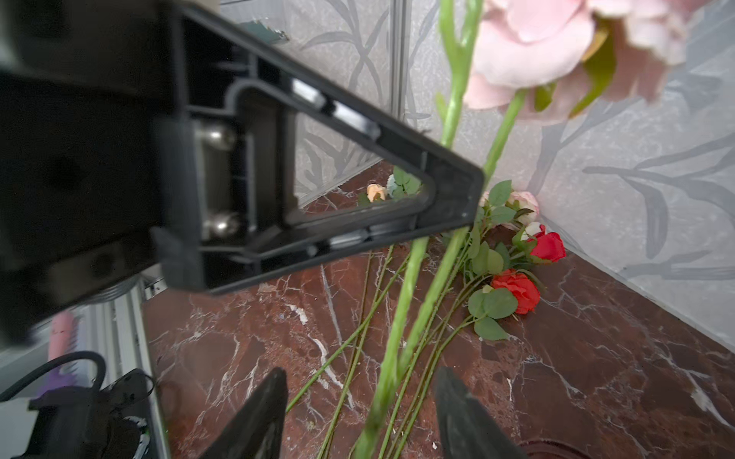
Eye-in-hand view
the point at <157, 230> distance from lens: 0.068 m
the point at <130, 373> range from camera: 0.416 m
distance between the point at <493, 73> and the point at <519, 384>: 0.433 m
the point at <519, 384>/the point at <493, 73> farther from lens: the point at <519, 384>
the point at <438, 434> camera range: 0.348 m
